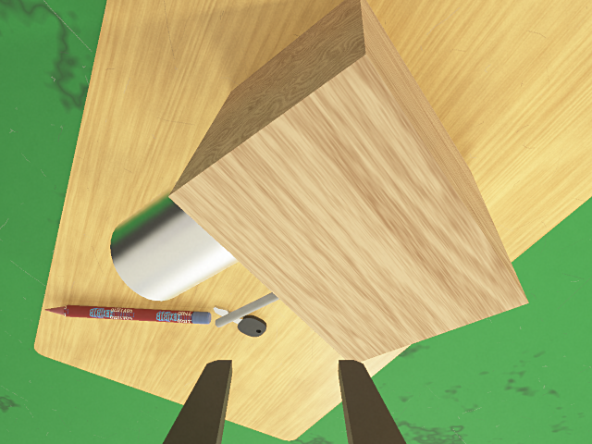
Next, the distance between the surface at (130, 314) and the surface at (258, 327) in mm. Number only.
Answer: 95
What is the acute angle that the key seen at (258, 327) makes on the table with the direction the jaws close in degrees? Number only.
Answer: 34
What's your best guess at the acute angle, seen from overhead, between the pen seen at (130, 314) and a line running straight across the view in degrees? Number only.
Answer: 2
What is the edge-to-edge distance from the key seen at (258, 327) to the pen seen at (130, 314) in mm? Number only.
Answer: 4
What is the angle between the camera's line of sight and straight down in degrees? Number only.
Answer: 38
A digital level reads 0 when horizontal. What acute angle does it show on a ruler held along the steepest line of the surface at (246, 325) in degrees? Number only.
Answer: 0
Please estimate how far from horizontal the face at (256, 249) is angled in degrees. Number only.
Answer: 0
